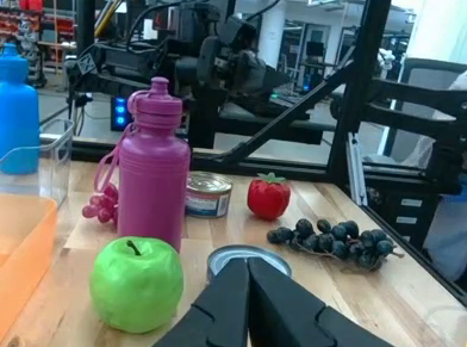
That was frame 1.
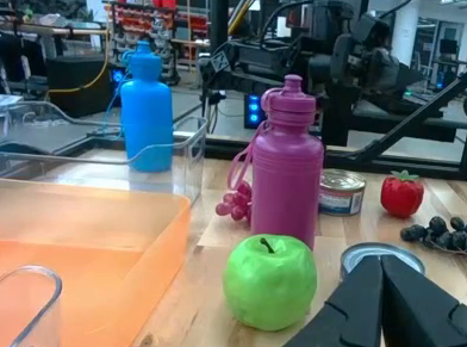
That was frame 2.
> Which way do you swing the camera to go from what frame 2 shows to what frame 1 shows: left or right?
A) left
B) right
B) right
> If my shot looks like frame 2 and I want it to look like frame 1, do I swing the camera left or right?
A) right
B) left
A) right
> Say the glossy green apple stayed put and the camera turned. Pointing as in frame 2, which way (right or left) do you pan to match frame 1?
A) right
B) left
A) right
